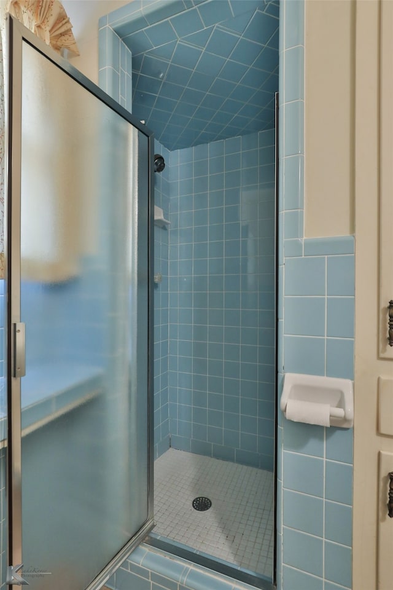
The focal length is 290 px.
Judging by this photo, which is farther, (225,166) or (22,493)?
(225,166)

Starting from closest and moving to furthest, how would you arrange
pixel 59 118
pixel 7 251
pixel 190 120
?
pixel 7 251
pixel 59 118
pixel 190 120

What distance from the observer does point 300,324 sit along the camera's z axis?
3.17ft

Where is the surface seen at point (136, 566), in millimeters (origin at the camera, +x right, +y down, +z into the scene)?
(-232, 1049, 1133)

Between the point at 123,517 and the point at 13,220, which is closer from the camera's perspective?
the point at 13,220

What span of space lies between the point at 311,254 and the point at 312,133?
39cm

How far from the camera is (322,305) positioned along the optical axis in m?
0.94

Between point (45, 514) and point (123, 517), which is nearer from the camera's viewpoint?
point (45, 514)

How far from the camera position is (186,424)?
2.17 m

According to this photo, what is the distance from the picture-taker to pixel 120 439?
1.13 m

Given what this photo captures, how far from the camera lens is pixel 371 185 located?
88cm

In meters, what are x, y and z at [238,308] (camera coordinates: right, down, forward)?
(0.29, 0.09, 2.02)

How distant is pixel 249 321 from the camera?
1.98 m

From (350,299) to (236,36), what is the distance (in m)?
1.19

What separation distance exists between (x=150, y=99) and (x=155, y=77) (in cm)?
18

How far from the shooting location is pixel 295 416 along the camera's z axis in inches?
34.7

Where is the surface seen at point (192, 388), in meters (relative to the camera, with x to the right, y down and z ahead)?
(-0.03, 0.69, 2.16)

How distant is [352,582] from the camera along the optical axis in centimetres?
89

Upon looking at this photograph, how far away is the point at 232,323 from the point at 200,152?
1260 mm

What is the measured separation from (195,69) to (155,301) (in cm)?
134

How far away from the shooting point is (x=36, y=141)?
781mm

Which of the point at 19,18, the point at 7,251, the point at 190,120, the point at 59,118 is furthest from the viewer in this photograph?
the point at 190,120

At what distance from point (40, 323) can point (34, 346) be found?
6 centimetres
